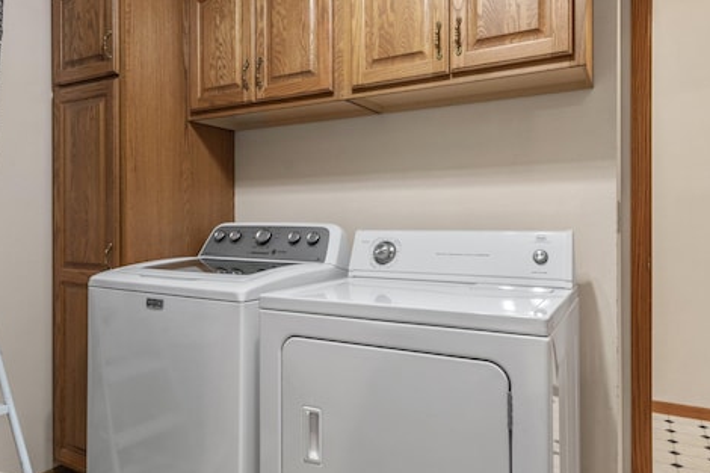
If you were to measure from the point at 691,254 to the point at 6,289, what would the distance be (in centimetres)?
359

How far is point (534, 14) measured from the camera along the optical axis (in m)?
1.63

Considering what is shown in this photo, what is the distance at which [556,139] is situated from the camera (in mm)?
1919

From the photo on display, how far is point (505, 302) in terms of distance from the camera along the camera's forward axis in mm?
1347

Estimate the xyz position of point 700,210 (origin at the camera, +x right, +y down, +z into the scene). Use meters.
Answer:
(2.02, -0.15, 3.27)

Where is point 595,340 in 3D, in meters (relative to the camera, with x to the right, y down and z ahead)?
(0.82, 0.36, 1.88)

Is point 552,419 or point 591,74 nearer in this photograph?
point 552,419

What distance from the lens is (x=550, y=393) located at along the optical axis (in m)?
1.14

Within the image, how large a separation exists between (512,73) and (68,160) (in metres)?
1.75

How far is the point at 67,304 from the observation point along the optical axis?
7.22 feet

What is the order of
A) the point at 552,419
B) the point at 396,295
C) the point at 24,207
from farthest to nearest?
the point at 24,207, the point at 396,295, the point at 552,419

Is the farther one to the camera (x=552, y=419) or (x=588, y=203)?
(x=588, y=203)

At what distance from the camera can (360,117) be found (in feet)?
7.49

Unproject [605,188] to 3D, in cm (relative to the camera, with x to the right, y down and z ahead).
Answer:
(83, -16, 185)

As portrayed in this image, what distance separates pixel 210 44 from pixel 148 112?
39 cm

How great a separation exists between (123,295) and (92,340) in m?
0.23

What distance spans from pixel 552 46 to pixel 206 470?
1.60 meters

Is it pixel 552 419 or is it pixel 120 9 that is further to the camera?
pixel 120 9

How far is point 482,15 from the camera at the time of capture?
170 centimetres

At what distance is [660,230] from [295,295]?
2.75 metres

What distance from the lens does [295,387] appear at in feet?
4.69

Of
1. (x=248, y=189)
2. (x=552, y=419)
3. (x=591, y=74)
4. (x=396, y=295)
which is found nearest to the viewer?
(x=552, y=419)

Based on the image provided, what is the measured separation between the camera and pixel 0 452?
2.09m
